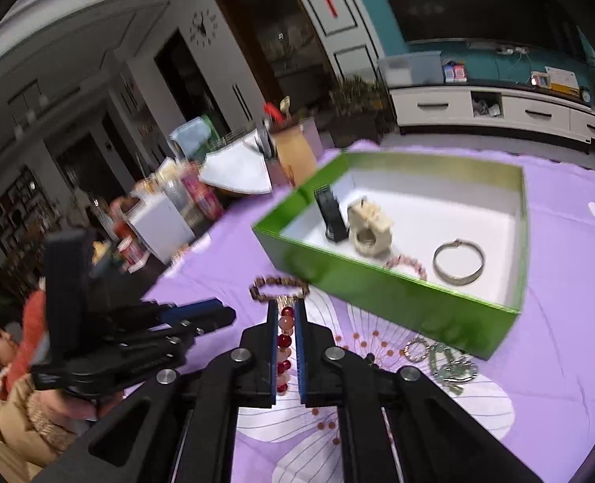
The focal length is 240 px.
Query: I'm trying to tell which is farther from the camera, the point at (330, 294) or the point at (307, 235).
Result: The point at (307, 235).
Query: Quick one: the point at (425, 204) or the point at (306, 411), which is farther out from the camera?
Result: The point at (425, 204).
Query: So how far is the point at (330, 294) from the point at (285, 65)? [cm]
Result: 430.2 cm.
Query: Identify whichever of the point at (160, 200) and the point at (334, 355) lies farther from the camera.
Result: The point at (160, 200).
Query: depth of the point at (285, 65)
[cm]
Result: 331.8 cm.
